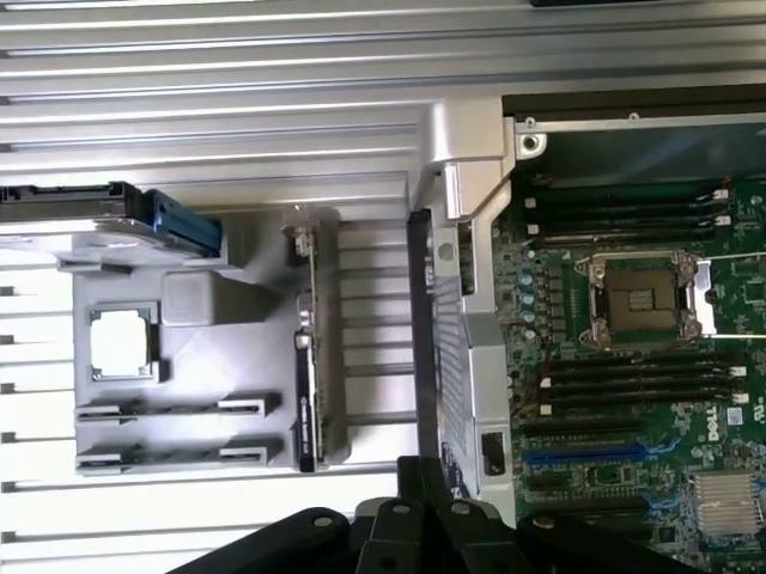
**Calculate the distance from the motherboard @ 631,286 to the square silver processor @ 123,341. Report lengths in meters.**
approximately 0.401 metres

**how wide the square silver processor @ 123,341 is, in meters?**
approximately 0.049 metres

